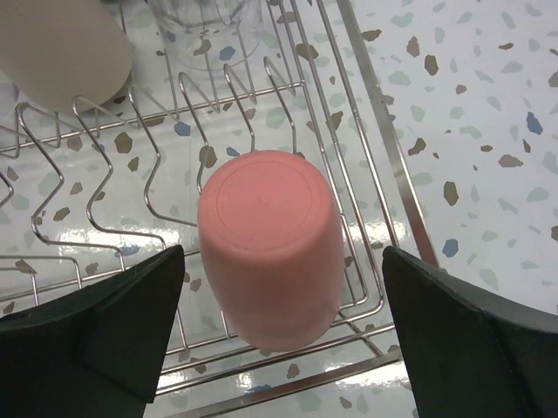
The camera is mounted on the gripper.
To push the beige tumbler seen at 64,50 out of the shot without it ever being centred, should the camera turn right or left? right
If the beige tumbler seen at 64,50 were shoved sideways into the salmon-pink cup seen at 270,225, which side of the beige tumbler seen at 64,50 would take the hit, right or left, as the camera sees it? right
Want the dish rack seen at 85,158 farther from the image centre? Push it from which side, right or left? right
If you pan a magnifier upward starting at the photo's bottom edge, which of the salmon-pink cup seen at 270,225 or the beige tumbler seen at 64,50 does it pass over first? the salmon-pink cup
